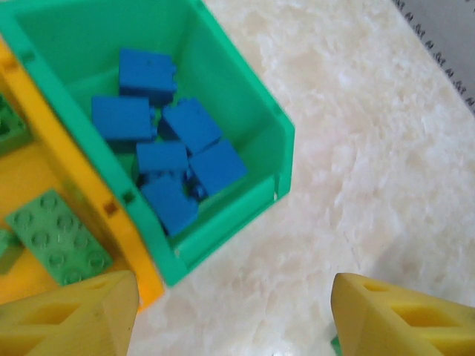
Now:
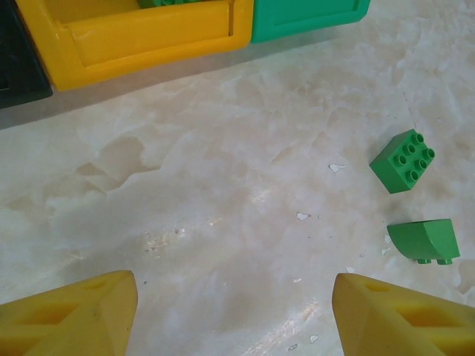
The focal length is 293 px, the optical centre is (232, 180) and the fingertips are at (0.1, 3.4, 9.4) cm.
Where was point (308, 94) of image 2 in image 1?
[242, 284]
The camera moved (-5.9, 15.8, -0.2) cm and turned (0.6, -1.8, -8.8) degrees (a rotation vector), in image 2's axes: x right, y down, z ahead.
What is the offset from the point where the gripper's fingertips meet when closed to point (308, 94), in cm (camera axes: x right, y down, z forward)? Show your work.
In image 1: (242, 284)
Lens distortion: small
Without the rotation = (242, 284) rotated by (-0.6, 1.8, 8.8) degrees = (235, 289)
Shift in y = 289 - 94 = 195 px
Pixels from centre = 289 - 180 = 109 px
Depth = (focal length * move down - pixels from centre * move ahead) / shift = (293 * 15.8 - 109 * (-0.2)) / 195 = (4629.4 - (-21.8)) / 195 = 4651.2 / 195 = 23.9 cm
Right of the camera = (x - centre x) * depth / focal length = (308 - 232) * 23.9 / 293 = 6.2 cm
Down from the camera = (y - centre y) * depth / focal length = (94 - 180) * 23.9 / 293 = -7.0 cm
Offset = (right, down, depth) - fingertips = (6.2, -7.0, 23.9) - (0.1, 3.4, 9.4) = (6.1, -10.4, 14.5) cm
Between the fingers? no
